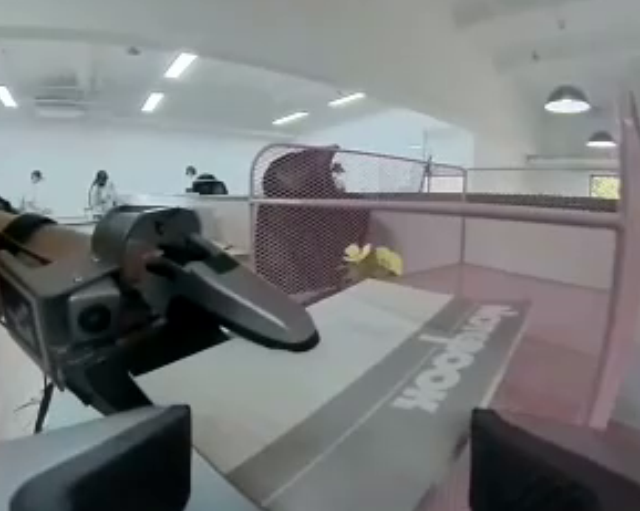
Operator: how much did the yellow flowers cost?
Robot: Can't tell from the photo.
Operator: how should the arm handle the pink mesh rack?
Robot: Grip it by a solid rail and move slowly so the fingers don't snag in the mesh.
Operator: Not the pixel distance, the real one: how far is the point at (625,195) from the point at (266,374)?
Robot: About 14 cm
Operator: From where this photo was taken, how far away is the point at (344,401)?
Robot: About 12 cm
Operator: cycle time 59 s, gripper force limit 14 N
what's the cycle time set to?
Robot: The cycle time is 59 s.
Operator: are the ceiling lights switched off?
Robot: No, they're on.
